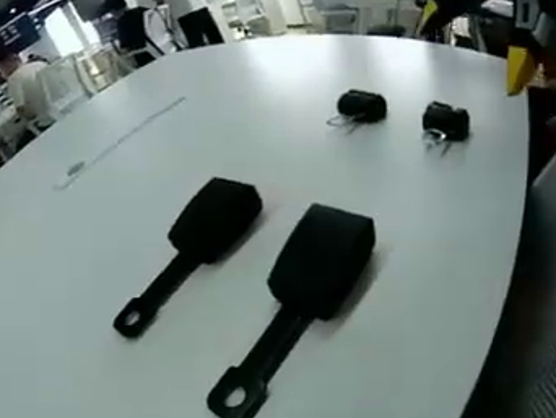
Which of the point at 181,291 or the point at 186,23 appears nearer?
the point at 181,291

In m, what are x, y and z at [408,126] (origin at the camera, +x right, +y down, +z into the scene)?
(0.149, -0.099, 0.368)

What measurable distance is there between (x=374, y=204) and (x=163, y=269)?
180 millimetres

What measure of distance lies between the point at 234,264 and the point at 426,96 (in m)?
0.348

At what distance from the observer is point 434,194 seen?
279mm

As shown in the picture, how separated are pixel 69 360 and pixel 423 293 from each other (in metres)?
0.269

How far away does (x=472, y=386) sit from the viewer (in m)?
0.158

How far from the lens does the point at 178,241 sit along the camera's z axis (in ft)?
0.860

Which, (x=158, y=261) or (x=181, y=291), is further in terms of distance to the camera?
(x=158, y=261)

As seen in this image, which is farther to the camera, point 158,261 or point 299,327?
point 158,261

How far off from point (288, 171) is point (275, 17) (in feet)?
13.661

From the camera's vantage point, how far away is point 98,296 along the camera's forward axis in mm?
262

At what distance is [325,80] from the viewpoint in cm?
50.5

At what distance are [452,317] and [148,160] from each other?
0.387 m

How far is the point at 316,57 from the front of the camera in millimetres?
603

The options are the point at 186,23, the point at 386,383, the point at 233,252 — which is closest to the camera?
the point at 386,383

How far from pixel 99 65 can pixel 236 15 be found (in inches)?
81.56

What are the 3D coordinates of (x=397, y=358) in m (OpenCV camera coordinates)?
(0.074, 0.082, 0.181)

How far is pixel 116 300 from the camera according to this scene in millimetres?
255

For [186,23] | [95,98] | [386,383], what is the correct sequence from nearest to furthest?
[386,383] < [95,98] < [186,23]

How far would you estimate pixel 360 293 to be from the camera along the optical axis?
8.66 inches

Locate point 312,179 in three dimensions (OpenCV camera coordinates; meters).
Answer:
(0.033, -0.028, 0.320)

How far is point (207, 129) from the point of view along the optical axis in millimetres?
451
